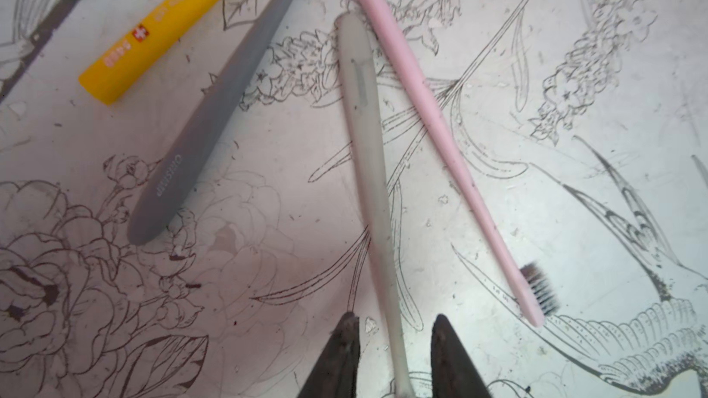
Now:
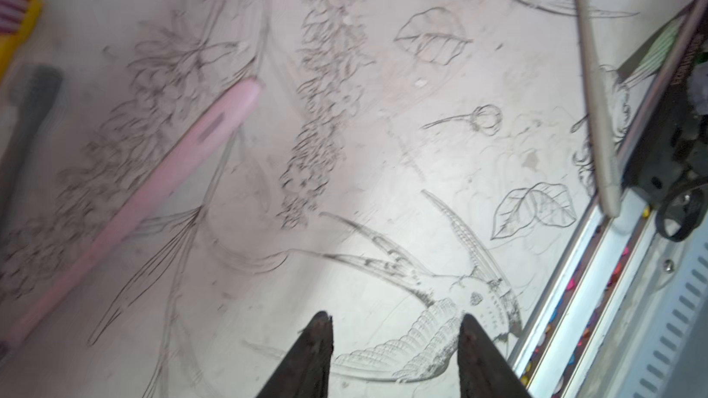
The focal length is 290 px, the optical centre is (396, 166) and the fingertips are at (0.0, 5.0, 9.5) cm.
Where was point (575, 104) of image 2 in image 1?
out of view
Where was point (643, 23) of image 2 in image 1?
out of view
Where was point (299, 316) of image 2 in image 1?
[518, 243]
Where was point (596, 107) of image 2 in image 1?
out of view
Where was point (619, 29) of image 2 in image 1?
out of view
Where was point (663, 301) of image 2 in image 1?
out of view
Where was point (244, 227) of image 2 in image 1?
[492, 119]
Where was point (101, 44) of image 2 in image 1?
out of view
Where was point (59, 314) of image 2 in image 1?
[296, 136]
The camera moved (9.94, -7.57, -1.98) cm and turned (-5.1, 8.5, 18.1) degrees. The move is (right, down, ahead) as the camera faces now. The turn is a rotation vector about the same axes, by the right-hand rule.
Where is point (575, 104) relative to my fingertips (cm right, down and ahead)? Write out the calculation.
Same point in image 1: out of view, so can't triangulate
Estimated depth ≈ 20.5 cm
Right of the camera ≈ 12.7 cm
Down from the camera ≈ -4.1 cm
From the fingertips = (right, down, depth) - fingertips = (12.7, -4.1, 20.5) - (0.0, 5.0, 9.5) = (12.7, -9.1, 11.0) cm
Would the fingertips close on that exact spot? no
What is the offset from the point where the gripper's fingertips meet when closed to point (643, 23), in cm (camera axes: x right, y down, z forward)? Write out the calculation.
Same point in image 1: out of view, so can't triangulate
Estimated depth ≈ 21.7 cm
Right of the camera ≈ 18.6 cm
Down from the camera ≈ -10.0 cm
From the fingertips = (right, down, depth) - fingertips = (18.6, -10.0, 21.7) - (0.0, 5.0, 9.5) = (18.6, -15.0, 12.2) cm
Would the fingertips close on that exact spot? no
